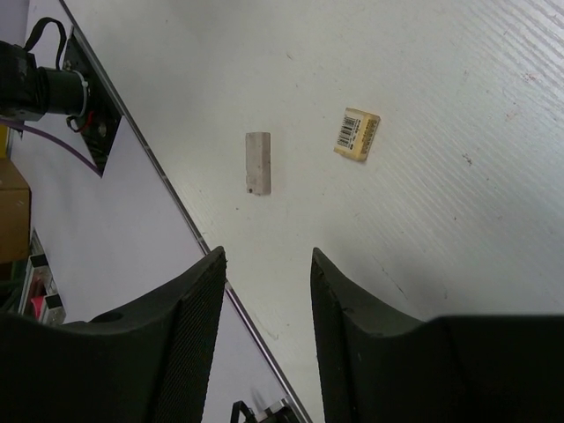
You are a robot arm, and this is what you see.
With the gripper as reference, the beige eraser at 257,141 sits to the left.
Along the tool axis, the beige eraser at 257,141 sits beyond the tool tip by 0.160 metres.
